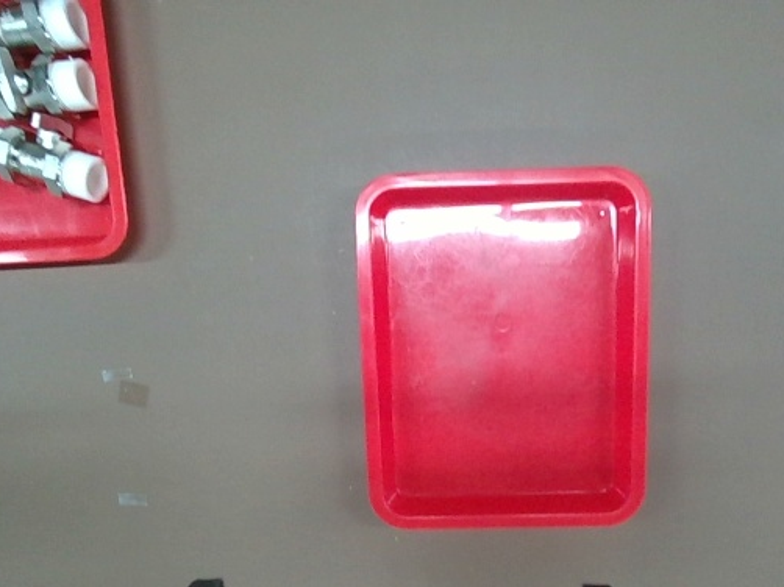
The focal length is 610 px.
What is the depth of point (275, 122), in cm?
56.0
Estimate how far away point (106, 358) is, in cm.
60.4
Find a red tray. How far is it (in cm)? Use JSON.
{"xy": [505, 280], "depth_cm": 57.4}
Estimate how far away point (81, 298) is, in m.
0.595
